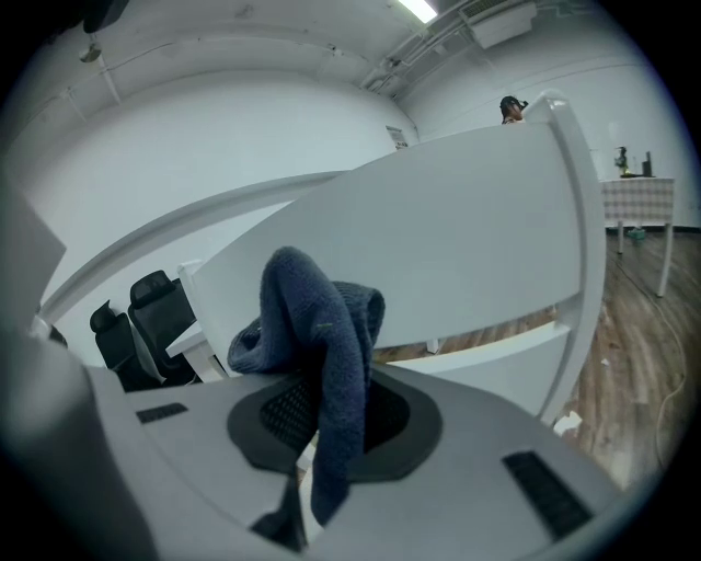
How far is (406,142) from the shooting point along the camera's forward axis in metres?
2.089

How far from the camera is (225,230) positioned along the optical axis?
1087mm

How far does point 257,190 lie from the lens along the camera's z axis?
1.167 m

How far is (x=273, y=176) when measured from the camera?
1134 mm

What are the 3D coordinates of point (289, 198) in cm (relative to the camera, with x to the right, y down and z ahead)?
(-48.8, -71.6, 134.4)

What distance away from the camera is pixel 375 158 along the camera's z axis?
5.581 feet

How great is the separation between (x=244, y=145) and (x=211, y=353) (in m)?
1.510

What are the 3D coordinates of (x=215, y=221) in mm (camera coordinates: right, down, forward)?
(-989, -443, 1041)

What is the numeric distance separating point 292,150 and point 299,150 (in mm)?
63

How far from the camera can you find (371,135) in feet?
5.564

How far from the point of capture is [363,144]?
1612 mm

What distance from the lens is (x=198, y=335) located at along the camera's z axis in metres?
0.289

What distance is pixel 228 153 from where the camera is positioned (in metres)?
0.937

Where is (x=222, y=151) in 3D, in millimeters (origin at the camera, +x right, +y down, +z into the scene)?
(-940, -989, 913)

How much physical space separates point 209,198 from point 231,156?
39.0cm

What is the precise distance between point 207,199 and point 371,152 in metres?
1.772

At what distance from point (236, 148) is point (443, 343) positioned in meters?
2.042
